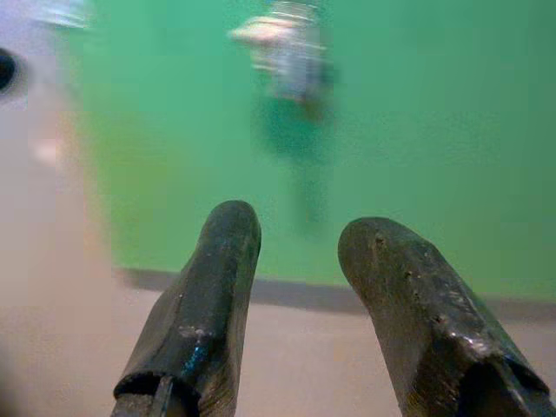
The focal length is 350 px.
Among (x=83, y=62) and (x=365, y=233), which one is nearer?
(x=365, y=233)

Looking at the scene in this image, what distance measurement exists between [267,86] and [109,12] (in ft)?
0.45

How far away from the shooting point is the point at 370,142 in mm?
295

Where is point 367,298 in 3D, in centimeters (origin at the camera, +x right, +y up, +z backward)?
(2.2, -2.4, -8.6)

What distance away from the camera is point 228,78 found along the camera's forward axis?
28.5cm

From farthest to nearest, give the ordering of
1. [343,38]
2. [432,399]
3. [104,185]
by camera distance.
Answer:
[104,185], [343,38], [432,399]

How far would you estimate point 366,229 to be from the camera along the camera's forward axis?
3.51 inches

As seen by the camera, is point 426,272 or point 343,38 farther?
point 343,38

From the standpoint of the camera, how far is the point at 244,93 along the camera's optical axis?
0.29 meters

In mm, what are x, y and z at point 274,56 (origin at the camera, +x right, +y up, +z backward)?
(-3, 101, -242)

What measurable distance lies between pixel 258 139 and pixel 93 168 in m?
0.17

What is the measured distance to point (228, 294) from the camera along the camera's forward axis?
0.06 metres

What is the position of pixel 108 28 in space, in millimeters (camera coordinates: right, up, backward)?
(-138, 141, -280)

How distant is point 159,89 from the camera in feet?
0.97

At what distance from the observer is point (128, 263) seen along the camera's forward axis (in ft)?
1.28

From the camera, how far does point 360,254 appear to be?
0.09 m

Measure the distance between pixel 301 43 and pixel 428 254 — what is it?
0.734 ft

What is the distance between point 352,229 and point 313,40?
0.21 m

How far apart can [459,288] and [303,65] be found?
0.748 feet

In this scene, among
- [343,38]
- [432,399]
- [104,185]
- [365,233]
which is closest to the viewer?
[432,399]

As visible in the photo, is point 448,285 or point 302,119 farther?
point 302,119

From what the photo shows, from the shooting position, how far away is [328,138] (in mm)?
297

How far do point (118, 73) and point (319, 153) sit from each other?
18.4 centimetres
